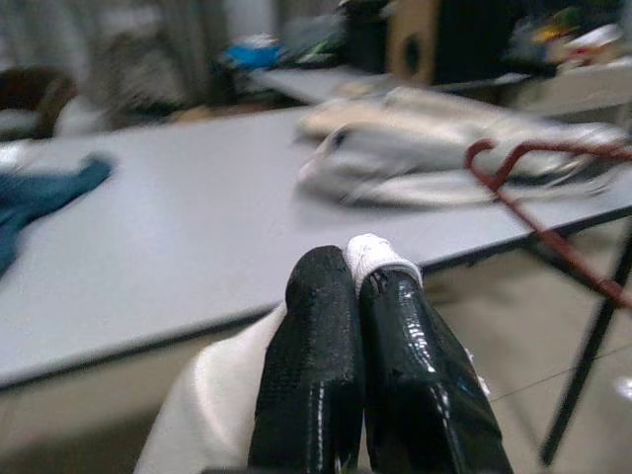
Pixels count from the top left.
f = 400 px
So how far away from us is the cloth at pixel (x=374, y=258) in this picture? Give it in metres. approximately 0.085 metres
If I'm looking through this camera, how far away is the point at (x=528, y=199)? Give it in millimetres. approximately 481 millimetres
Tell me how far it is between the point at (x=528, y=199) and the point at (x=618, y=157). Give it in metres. approximately 0.117 metres
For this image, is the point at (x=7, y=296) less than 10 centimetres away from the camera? no
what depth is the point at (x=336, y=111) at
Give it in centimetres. approximately 72.1 centimetres
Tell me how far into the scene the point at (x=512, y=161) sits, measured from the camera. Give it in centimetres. approximately 47.0 centimetres
